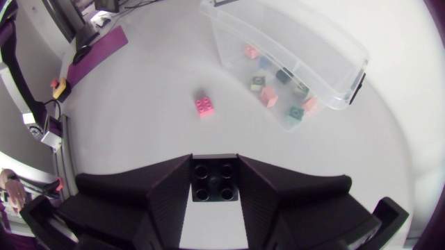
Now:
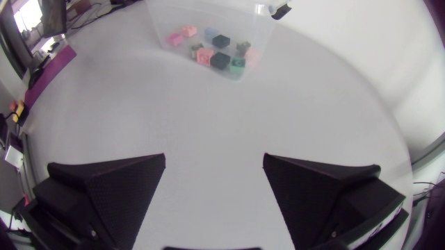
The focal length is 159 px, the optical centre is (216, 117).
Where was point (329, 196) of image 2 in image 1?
on the gripper
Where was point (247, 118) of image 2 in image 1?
hidden
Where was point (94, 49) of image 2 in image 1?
[147, 42]
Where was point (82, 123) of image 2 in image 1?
[129, 130]
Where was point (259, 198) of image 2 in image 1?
hidden
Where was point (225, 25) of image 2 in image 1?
[295, 88]
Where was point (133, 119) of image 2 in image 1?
[182, 144]
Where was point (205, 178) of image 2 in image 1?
[233, 215]
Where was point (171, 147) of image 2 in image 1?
hidden
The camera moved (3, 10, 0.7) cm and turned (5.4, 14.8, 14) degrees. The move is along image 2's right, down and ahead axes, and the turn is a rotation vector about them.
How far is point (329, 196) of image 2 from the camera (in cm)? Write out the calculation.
Match in image 1: it moves with the camera, so can't triangulate
Depth by eye: about 4.5 cm
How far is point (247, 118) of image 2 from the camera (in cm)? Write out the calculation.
Match in image 1: hidden, so can't triangulate
Depth by eye: about 27.5 cm
